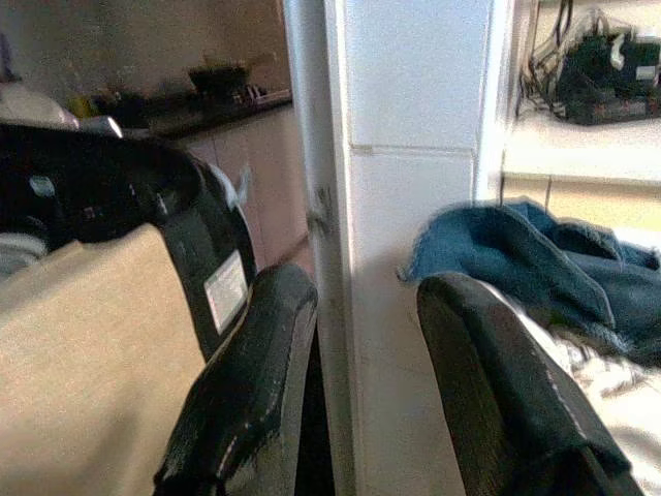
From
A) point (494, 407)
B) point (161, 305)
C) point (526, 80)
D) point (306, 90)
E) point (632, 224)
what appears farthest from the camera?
point (526, 80)

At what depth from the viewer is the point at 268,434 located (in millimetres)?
57

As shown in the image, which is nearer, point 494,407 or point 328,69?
point 494,407

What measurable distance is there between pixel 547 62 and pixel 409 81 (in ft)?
1.77

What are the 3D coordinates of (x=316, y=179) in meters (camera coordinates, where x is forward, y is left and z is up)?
(0.420, 0.017, 0.068)

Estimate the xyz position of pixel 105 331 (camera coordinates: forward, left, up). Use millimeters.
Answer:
(250, 136, -50)

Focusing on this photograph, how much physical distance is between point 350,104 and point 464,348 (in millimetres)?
340

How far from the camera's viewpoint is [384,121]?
37.7 cm

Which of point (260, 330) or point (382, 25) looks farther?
point (382, 25)

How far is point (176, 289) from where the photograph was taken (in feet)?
1.01

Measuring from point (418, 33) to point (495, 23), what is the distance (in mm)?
56

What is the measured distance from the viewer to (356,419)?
0.60 metres

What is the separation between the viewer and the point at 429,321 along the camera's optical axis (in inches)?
3.97

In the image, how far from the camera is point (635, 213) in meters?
0.53

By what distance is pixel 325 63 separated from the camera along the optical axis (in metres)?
0.36

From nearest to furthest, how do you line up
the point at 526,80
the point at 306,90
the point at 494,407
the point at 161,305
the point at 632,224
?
the point at 494,407
the point at 161,305
the point at 306,90
the point at 632,224
the point at 526,80

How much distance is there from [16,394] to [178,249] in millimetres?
134

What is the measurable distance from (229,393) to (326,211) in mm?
381

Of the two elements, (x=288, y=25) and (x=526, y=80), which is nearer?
(x=288, y=25)

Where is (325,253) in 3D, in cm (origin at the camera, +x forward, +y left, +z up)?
(46.6, 0.9, -0.7)

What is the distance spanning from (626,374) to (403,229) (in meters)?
0.22

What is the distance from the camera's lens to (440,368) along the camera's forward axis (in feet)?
0.30

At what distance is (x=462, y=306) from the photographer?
0.08 metres
